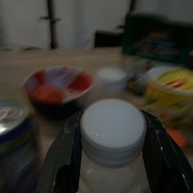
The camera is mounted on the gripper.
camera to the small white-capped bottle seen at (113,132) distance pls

About 7.9 cm from the camera.

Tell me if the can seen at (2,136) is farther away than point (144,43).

no

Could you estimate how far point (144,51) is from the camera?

Maybe 35.3 cm.

